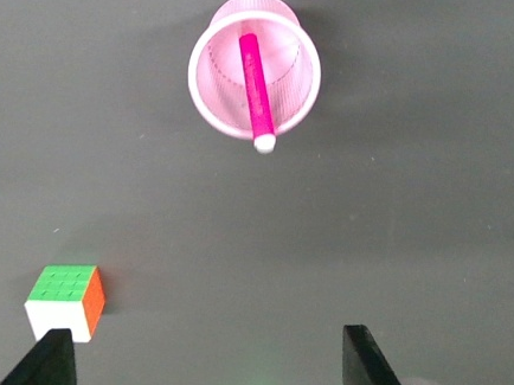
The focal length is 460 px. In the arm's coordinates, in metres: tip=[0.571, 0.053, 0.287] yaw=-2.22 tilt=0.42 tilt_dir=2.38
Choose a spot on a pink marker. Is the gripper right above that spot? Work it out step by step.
Pink marker: pixel (263, 130)
Going straight down, the gripper lands at: (236, 138)
Error right in the image ≈ 0.020 m
Error up in the image ≈ 0.012 m
Image right, in the arm's axes = (cos(yaw), sin(yaw)) = (cos(-2.22), sin(-2.22)) = (-0.605, -0.797)
Image up, in the arm's axes = (-sin(yaw), cos(yaw)) = (0.797, -0.605)
Move = error right * image right + error up * image up = 0.020 * (-0.605, -0.797) + 0.012 * (0.797, -0.605) = (-0.003, -0.023) m
New position = tip + move = (0.571, 0.053) + (-0.003, -0.023) = (0.568, 0.030) m
Length of the move = sqrt((-0.003)^2 + (-0.023)^2) = 0.023 m
Lined up (within 0.02 m)? 0.023 >= 0.02, so no
